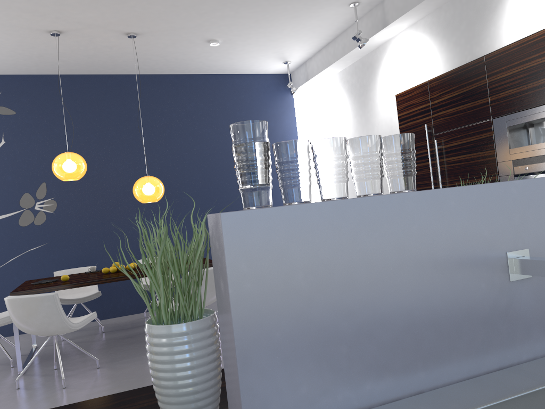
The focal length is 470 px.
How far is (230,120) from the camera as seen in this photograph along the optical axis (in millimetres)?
7467

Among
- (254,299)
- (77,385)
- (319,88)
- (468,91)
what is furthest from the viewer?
(319,88)

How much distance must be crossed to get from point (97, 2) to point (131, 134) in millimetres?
2501

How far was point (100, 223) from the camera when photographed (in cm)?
672

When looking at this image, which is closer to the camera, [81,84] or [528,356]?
[528,356]

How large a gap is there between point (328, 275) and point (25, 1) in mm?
4807

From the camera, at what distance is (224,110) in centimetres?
744

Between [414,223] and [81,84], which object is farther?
[81,84]

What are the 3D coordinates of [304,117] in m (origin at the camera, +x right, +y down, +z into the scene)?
(0.55, -1.51, 8.26)

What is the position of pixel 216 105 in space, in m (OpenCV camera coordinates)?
(-0.87, -1.55, 7.40)

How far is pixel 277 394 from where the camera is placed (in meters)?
0.82

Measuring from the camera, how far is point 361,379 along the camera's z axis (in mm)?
876

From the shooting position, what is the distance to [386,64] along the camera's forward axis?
19.4ft

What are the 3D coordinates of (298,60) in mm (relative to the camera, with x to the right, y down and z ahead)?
(402, -2198, 7205)

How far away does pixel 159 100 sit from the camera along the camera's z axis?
7092 millimetres

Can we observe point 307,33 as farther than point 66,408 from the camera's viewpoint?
Yes

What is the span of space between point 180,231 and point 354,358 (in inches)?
253

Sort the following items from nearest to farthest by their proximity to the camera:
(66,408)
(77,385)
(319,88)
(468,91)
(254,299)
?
(254,299) → (66,408) → (77,385) → (468,91) → (319,88)

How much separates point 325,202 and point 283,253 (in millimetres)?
124

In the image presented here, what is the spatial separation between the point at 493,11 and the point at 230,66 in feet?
12.7

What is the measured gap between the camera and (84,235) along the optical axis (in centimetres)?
664

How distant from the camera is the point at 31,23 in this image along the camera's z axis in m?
4.93

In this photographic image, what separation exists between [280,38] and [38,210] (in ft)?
13.1
